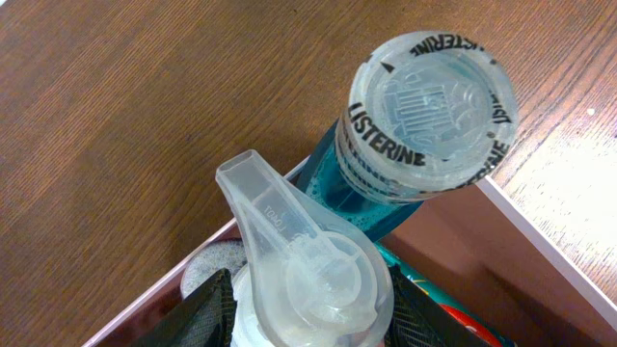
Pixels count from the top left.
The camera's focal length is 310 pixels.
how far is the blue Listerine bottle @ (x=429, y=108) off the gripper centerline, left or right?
0.02 m to the right
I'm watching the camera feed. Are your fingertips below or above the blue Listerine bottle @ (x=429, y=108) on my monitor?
below
